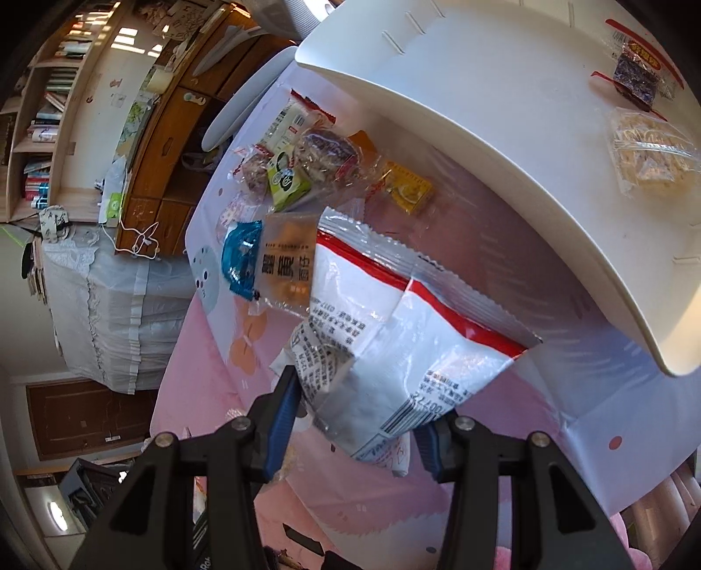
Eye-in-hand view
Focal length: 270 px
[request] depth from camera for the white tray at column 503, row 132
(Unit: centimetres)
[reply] 14.5 centimetres
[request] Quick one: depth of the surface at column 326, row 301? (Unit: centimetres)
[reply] 9.1 centimetres
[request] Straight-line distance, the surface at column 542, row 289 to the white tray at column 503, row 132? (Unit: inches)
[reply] 4.6 inches
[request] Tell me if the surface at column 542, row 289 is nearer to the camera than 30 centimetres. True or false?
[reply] true
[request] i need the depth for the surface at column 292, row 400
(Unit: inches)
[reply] 3.9 inches
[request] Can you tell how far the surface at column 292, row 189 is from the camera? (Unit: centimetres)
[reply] 21.6 centimetres
